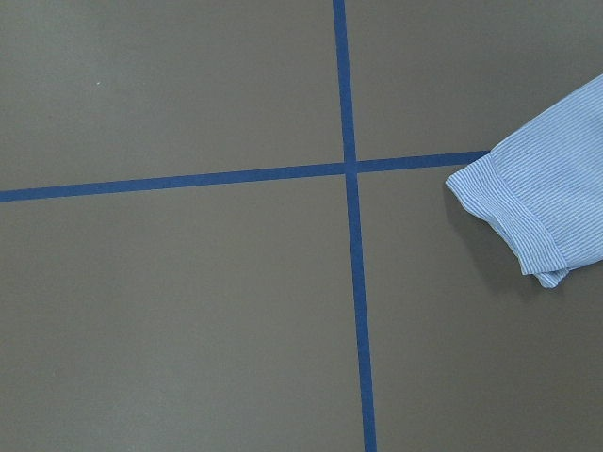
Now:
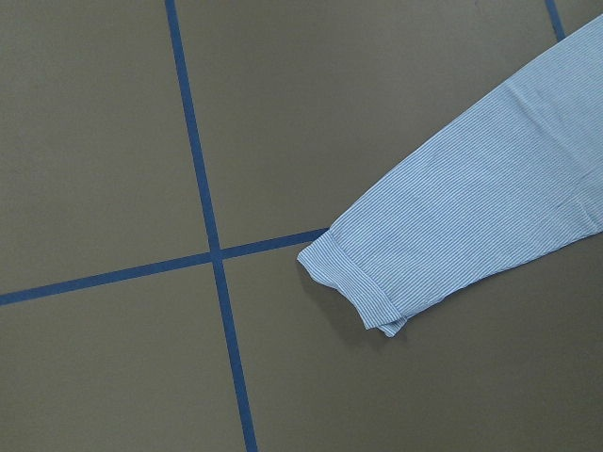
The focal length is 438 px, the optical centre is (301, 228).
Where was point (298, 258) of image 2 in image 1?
[447, 182]
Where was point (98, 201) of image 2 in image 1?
[225, 91]
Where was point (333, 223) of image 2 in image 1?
[495, 146]
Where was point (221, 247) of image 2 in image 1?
[358, 158]
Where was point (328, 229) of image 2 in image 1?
[488, 152]
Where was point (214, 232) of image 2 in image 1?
[351, 140]
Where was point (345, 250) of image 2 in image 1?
[506, 179]
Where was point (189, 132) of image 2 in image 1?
[335, 19]
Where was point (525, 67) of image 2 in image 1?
out of view
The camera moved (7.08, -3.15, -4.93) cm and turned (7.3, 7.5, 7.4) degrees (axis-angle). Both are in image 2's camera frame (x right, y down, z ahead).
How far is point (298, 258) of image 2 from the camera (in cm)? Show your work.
Match in image 1: (447, 182)
Lens distortion: small
With the camera's turn undone = (447, 182) rotated by (-7.3, -7.5, -7.4) degrees = (382, 224)
Shift in x = 382 - 298 = 84 px
Pixels from centre = 382 - 301 = 81 px
Depth = (focal length * move right - pixels from centre * move ahead) / shift = (438 * 7.08 - 81 * (-4.93)) / 84 = (3101.04 - (-399.33)) / 84 = 3500.37 / 84 = 41.7 cm
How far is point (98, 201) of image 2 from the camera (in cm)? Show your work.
Match in image 1: (225, 91)
Lens distortion: small
With the camera's turn undone = (225, 91) rotated by (-7.3, -7.5, -7.4) degrees = (154, 161)
Shift in x = 154 - 98 = 56 px
Pixels from centre = 154 - 301 = -147 px
Depth = (focal length * move right - pixels from centre * move ahead) / shift = (438 * 7.08 - (-147) * (-4.93)) / 56 = (3101.04 - 724.71) / 56 = 2376.33 / 56 = 42.4 cm
